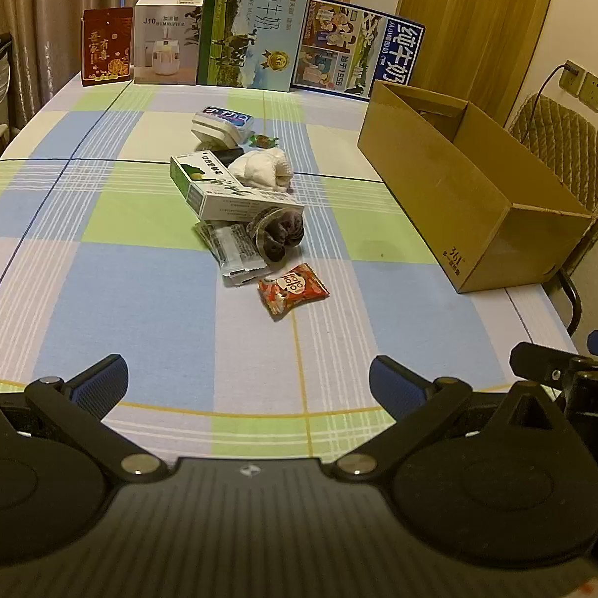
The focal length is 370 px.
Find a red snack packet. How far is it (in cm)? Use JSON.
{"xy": [298, 286], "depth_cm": 33.7}
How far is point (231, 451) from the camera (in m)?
0.238
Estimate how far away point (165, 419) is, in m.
0.248
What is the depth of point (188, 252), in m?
0.372
